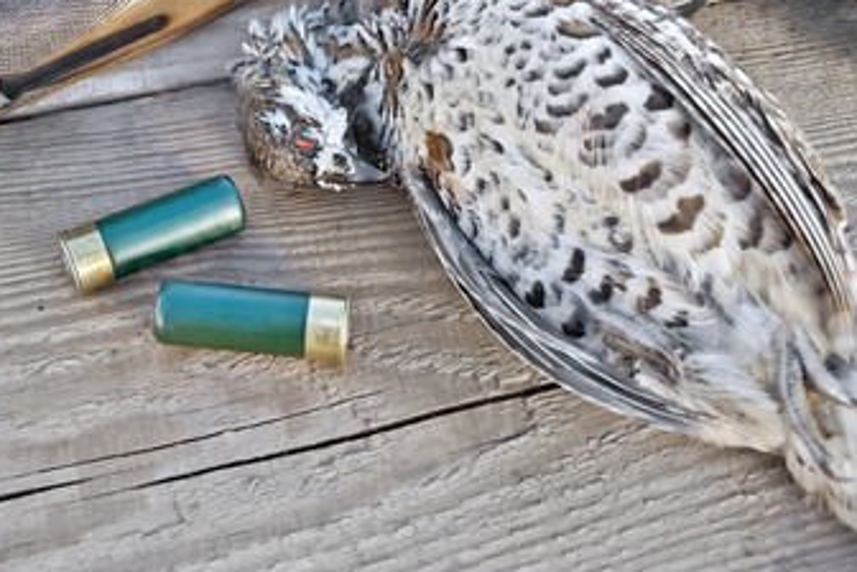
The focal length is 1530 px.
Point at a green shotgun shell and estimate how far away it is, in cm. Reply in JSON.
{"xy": [253, 320], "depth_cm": 46.0}
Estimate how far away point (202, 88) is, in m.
0.55
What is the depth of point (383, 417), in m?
0.46
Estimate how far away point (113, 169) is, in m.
0.52
